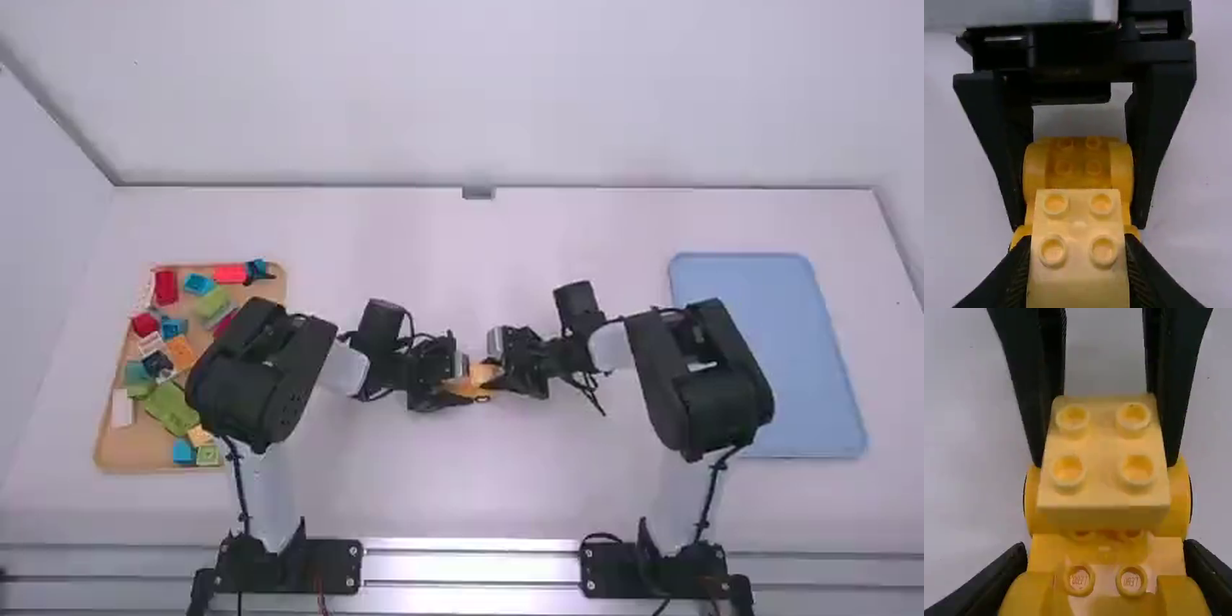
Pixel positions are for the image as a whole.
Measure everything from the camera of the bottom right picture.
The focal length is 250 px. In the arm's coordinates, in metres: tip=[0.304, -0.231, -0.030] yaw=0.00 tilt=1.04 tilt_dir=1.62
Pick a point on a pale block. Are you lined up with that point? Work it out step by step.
Pale block: at (1103, 458)
Going straight down, the gripper lands at: (1105, 555)
Gap right in the picture ≈ 0.003 m
Gap up in the picture ≈ 0.015 m
Picture right, in the arm's axes = (cos(yaw), sin(yaw)) = (cos(0.00), sin(0.00)) = (1.000, 0.000)
Picture up, in the arm's axes = (-sin(yaw), cos(yaw)) = (0.000, 1.000)
Move = gap right · picture right + gap up · picture up = 0.003 · (1.000, 0.000) + 0.015 · (0.000, 1.000) = (0.003, 0.015) m
New position = tip + move = (0.304, -0.231) + (0.003, 0.015) = (0.307, -0.216) m
Distance to move = √(0.003² + 0.015²) = 0.015 m
Lined up (within 0.02 m)? 0.015 < 0.02, so yes
